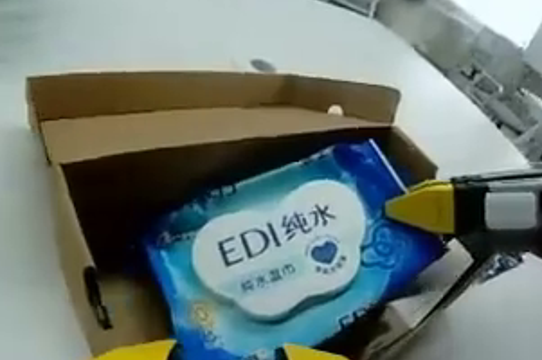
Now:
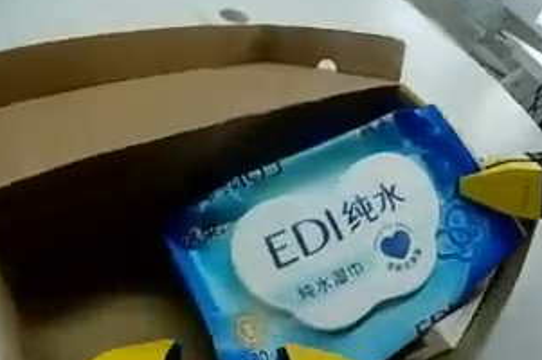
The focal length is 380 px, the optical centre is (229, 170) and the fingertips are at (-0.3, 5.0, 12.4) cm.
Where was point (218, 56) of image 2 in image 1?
[249, 97]
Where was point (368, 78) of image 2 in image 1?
[368, 120]
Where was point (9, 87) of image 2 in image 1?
[79, 103]
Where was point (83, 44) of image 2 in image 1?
[138, 76]
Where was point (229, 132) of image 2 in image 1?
[228, 153]
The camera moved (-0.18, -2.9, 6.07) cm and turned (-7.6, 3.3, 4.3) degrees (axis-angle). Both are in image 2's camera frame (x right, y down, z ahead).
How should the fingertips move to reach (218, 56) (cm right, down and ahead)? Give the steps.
Same point in image 1: (249, 97)
Lens distortion: too large to triangulate
Depth by eye ~ 33.8 cm
Right of the camera ~ -1.0 cm
Down from the camera ~ -10.4 cm
Offset = (right, down, depth) - fingertips = (-1.0, -10.4, 33.8) - (-0.3, 5.0, 12.4) = (-0.7, -15.4, 21.4) cm
Between the fingers? no
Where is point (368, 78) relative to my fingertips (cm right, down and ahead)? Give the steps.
Same point in image 1: (368, 120)
Lens distortion: large, but it has little effect on this depth
Corrected for the turn = (368, 120) rotated by (7.6, -3.3, -4.3) degrees = (341, 59)
Parallax in x = 341 - 368 = -27 px
Pixels from centre = 341 - 229 = 112 px
Depth = (focal length * move right - pixels from centre * move ahead) / parallax = (380 * (-0.18) - 112 * 6.07) / (-27) = (-68.4 - 679.84) / (-27) = -748.24 / (-27) = 27.7 cm
Right of the camera ~ 10.8 cm
Down from the camera ~ -7.2 cm
Offset = (right, down, depth) - fingertips = (10.8, -7.2, 27.7) - (-0.3, 5.0, 12.4) = (11.1, -12.2, 15.3) cm
Between the fingers? no
